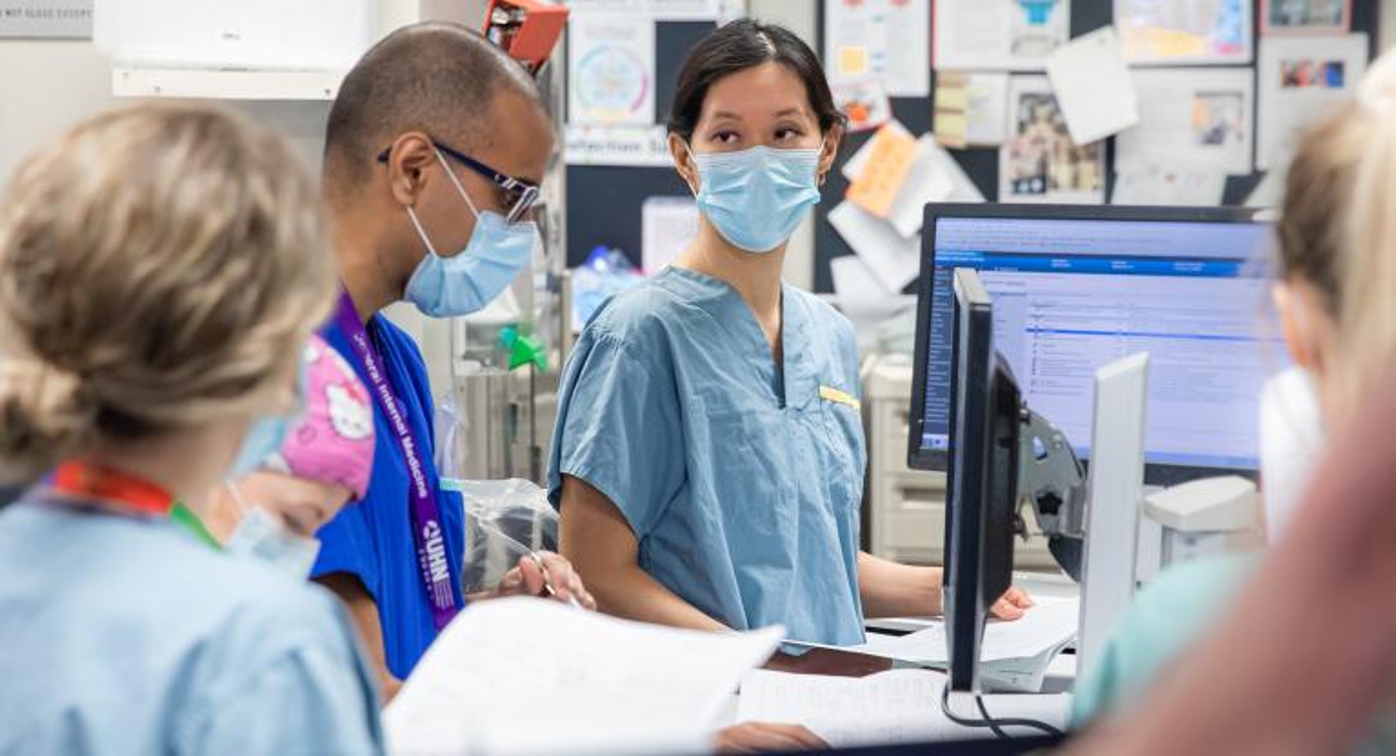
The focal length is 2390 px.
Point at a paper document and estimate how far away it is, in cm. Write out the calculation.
Position in the image: (878, 706)
Opposite edges: (740, 702), (1064, 716)
Size in pixels = √((1064 − 740)² + (716 − 702)²) = 324 px
Physical size ≈ 29.4 cm
Distance from the camera = focal length × physical size ÷ size in pixels = 2390 × 29.4 ÷ 324 = 216.9 cm
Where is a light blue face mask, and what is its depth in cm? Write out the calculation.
Position in the image: (471, 262)
Opposite edges: (418, 309), (533, 222)
Size in pixels = √((533 − 418)² + (309 − 222)²) = 144 px
Physical size ≈ 13.8 cm
Distance from the camera = focal length × physical size ÷ size in pixels = 2390 × 13.8 ÷ 144 = 229.0 cm
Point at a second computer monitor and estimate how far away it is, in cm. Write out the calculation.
Position in the image: (1109, 318)
Opposite edges: (920, 289), (1284, 351)
Size in pixels = √((1284 − 920)² + (351 − 289)²) = 369 px
Physical size ≈ 37.2 cm
Distance from the camera = focal length × physical size ÷ size in pixels = 2390 × 37.2 ÷ 369 = 240.9 cm
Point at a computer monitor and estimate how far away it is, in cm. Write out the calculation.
Position in the image: (978, 480)
Opposite edges: (971, 687), (978, 277)
Size in pixels = √((978 − 971)² + (687 − 277)²) = 410 px
Physical size ≈ 34.5 cm
Distance from the camera = focal length × physical size ÷ size in pixels = 2390 × 34.5 ÷ 410 = 201.1 cm
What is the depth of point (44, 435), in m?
1.513
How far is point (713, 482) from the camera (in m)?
2.423
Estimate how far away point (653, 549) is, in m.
2.432
